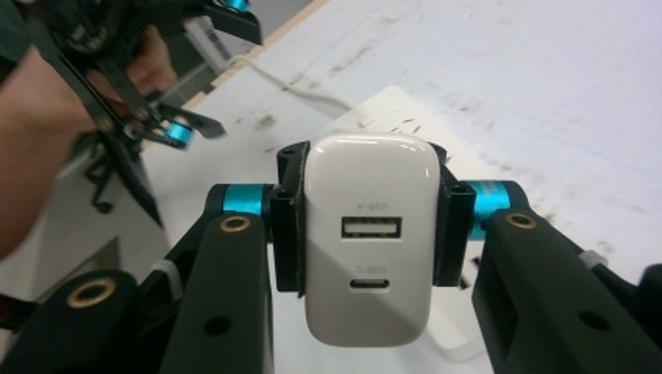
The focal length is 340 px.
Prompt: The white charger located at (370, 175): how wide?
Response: About 0.034 m

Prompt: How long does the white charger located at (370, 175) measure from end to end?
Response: About 0.060 m

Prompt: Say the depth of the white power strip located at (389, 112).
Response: About 0.290 m

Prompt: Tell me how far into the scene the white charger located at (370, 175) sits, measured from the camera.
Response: About 0.088 m

